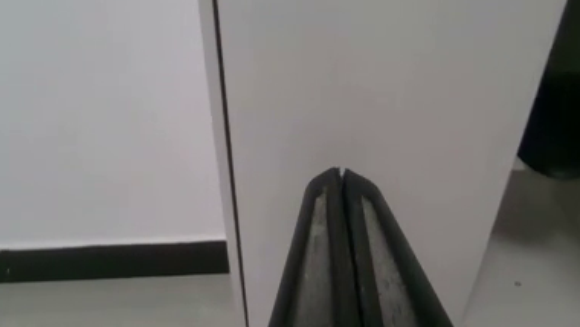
Input: distance from camera to the surface at column 422, row 162? Round it. Say it as you would aloud.
Output: fifteen inches
Input: How far from the camera would you say the surface at column 133, row 60 is? Round it. Say it as you would aloud.
Output: twenty-three inches
Input: How far apart are the surface at column 212, row 199 and the surface at column 525, row 57 in real space, point to point? Round it. Say it as you would aloud.
Output: eighteen inches
Input: Which one's nearer, the surface at column 292, row 161 or the surface at column 157, row 199?
Output: the surface at column 292, row 161
Input: Give the depth of the surface at column 212, row 199 relative to the camera. Round it. Say it as you would aloud.
Output: twenty-eight inches
Input: Need depth of the surface at column 70, row 139 from the camera. Round it. Say it as you would aloud.
Output: twenty-five inches
Input: Compute the depth of the surface at column 525, row 57 in camera coordinates. Round it. Say it as you would aloud.
Output: fourteen inches
